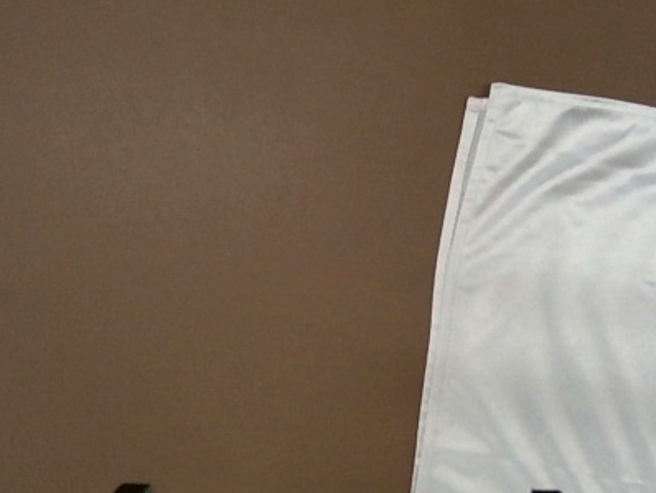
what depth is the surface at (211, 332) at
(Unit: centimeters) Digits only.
59.2
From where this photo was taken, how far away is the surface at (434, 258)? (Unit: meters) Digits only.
0.574
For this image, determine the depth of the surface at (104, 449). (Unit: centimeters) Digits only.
60.4
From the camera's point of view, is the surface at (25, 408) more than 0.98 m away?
No.
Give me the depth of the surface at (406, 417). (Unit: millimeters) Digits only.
585
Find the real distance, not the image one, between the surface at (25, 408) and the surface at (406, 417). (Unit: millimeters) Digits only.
353
